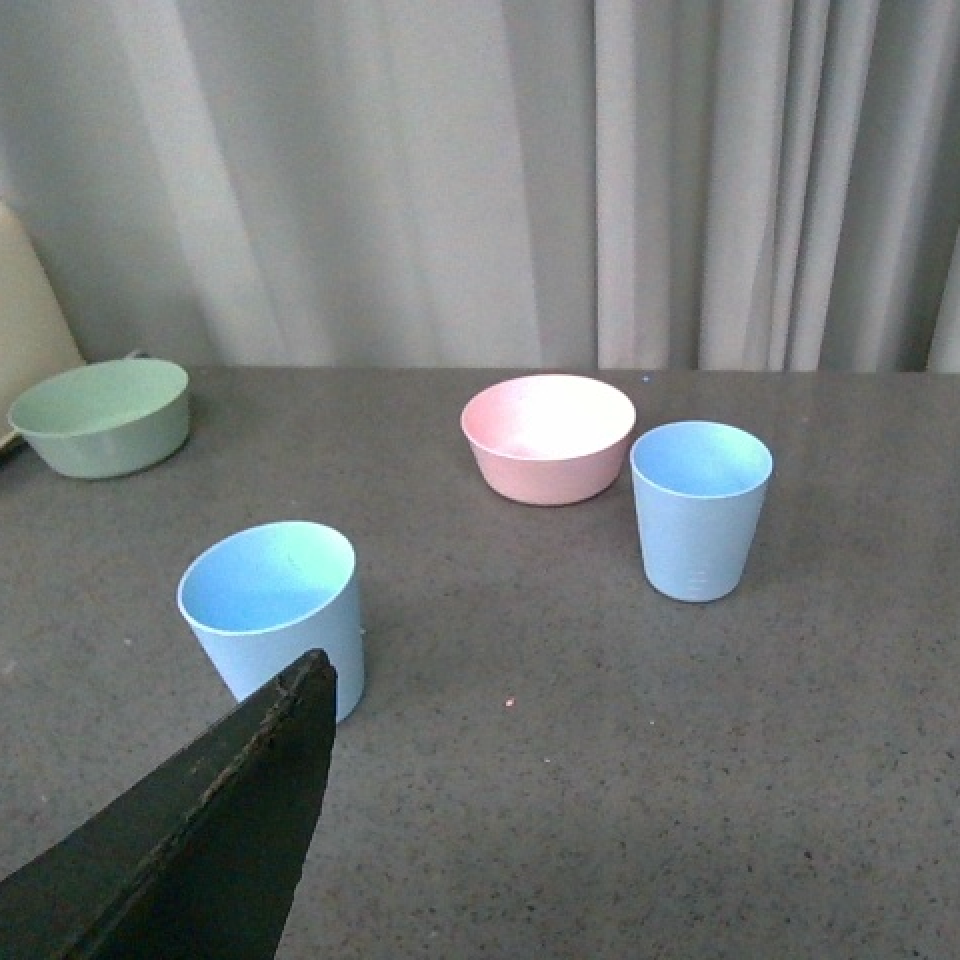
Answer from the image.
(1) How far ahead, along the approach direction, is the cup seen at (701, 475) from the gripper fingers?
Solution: Close to 34.0 cm.
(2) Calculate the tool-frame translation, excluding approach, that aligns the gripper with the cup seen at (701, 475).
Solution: Move the gripper 5.3 cm right and 16.1 cm down.
